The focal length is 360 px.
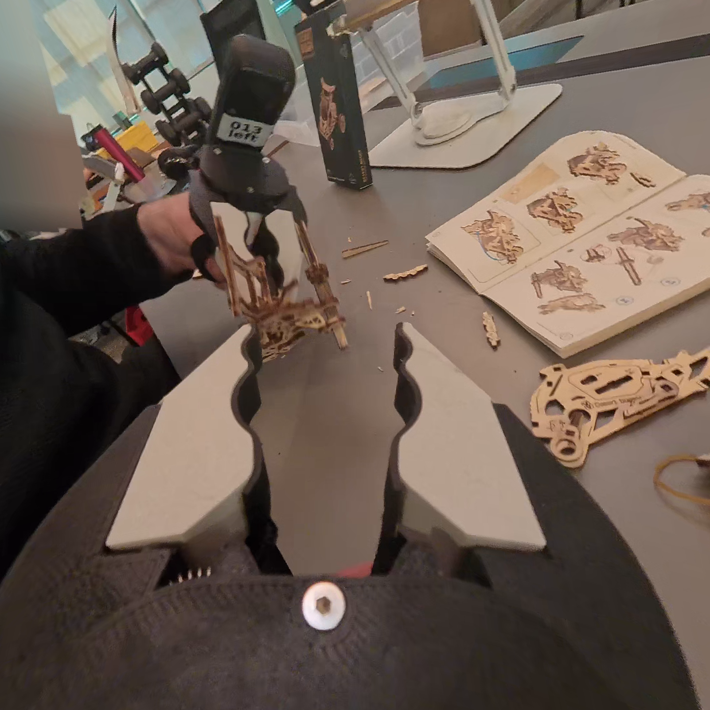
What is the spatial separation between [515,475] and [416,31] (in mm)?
864

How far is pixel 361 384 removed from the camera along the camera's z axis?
274 millimetres

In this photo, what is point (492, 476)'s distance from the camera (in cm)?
7.5

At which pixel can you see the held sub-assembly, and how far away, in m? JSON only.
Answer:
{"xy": [285, 311], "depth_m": 0.210}

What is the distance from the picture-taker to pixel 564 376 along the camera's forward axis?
0.214 metres

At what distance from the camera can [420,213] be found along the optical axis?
398mm

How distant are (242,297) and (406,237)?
0.219 meters

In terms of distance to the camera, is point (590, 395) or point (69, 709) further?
point (590, 395)

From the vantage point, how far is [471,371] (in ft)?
0.802

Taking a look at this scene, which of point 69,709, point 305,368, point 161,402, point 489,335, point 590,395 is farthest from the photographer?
point 305,368

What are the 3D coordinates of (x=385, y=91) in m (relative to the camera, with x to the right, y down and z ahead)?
(0.057, -0.512, 0.707)

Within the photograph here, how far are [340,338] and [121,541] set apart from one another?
17.1 cm

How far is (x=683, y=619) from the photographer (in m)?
0.141

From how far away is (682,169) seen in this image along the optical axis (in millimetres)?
285

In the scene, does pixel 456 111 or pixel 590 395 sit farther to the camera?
pixel 456 111

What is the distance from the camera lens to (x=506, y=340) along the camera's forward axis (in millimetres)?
250

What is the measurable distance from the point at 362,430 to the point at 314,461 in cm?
4.0

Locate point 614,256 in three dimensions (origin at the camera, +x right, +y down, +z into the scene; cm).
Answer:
(16.9, -6.4, 24.8)
